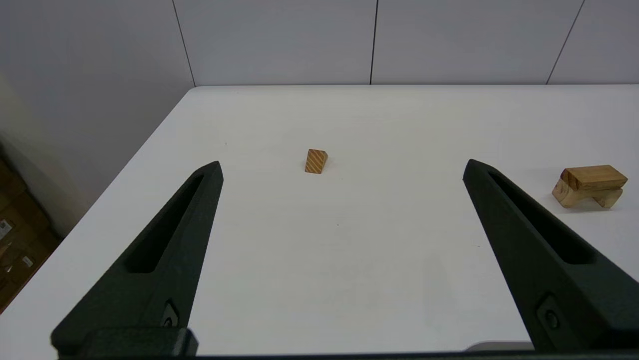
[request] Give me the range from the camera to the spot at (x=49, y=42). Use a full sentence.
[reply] Looking through the camera, the spot at (x=49, y=42) is about 666 mm away.
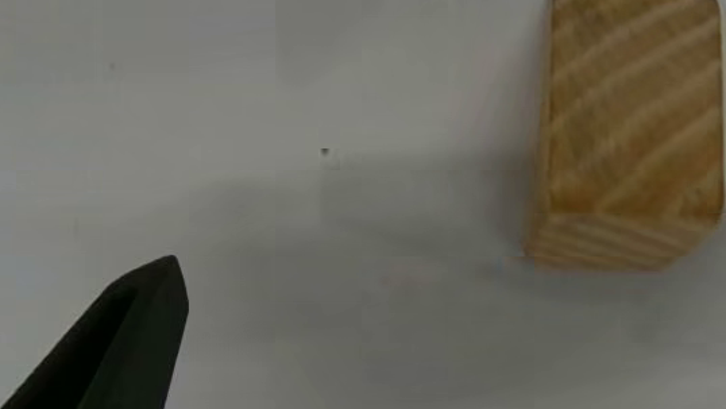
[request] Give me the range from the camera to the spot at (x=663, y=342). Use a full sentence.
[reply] Looking through the camera, the spot at (x=663, y=342) is about 160 mm away.
